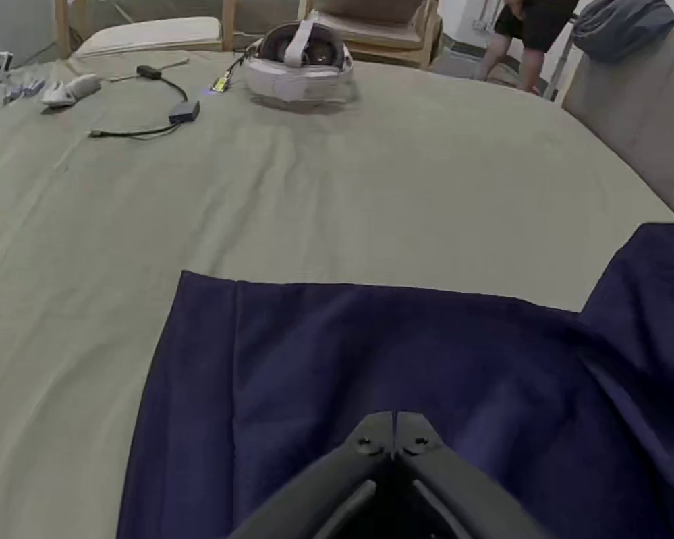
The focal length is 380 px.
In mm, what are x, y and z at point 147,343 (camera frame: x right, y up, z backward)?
(-150, -57, -279)

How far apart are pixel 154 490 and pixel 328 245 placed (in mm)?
263

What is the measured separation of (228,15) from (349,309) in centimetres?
110.9

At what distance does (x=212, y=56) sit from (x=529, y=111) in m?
0.769

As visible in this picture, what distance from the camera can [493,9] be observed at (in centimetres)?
289.5

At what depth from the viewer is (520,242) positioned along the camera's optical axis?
16.66 inches

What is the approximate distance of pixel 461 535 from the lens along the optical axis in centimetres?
6.3

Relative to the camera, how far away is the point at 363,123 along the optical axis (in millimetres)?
584

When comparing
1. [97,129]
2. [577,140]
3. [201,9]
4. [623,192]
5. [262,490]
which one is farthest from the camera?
[201,9]

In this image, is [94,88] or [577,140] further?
[577,140]

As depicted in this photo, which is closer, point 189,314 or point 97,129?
point 189,314

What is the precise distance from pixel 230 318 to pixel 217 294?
2.6cm

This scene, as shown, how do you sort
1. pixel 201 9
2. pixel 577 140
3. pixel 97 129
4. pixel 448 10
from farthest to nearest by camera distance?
pixel 448 10 → pixel 201 9 → pixel 577 140 → pixel 97 129

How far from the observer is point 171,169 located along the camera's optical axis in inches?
17.17

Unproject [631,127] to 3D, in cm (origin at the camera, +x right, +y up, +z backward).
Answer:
(68.5, 34.2, -68.2)

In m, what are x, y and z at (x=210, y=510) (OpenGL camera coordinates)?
(-0.082, -0.145, -0.198)

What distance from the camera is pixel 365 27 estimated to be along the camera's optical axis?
1339mm

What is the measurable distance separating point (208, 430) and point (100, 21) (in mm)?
2108

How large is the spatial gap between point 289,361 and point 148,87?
0.623m

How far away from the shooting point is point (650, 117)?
2.033ft

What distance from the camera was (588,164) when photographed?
0.645m

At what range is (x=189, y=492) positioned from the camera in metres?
0.204

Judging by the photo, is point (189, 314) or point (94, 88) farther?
point (94, 88)
